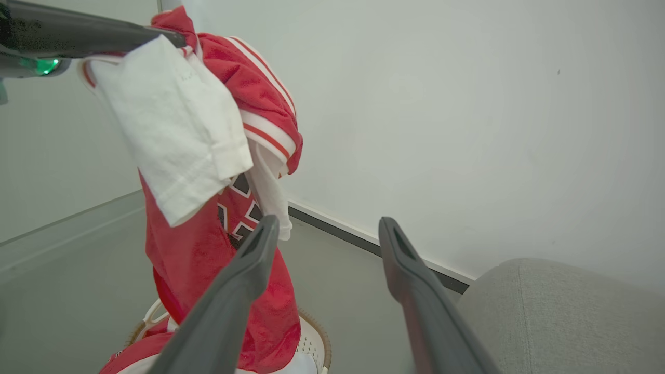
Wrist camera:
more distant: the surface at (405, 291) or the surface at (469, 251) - The surface at (469, 251)
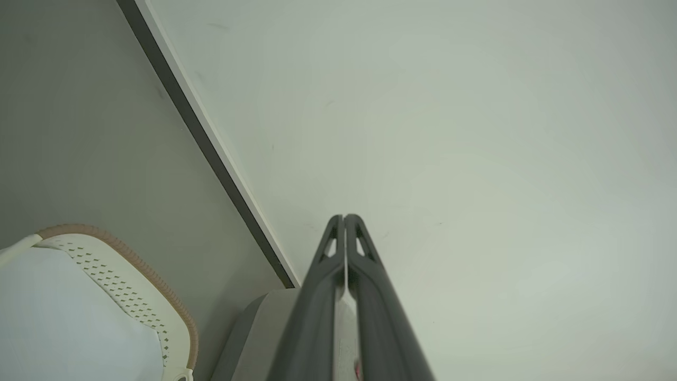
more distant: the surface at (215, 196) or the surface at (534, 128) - The surface at (215, 196)
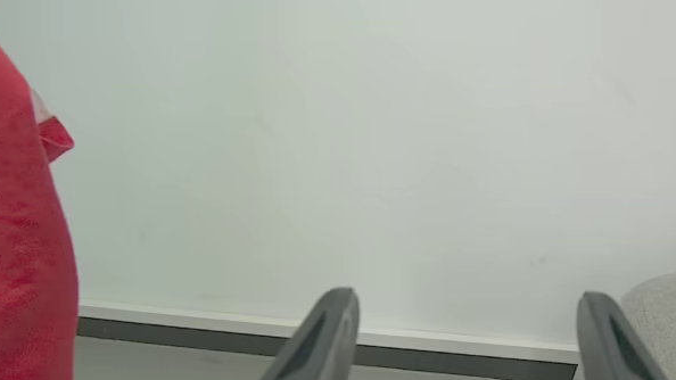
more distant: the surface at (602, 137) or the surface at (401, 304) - The surface at (401, 304)
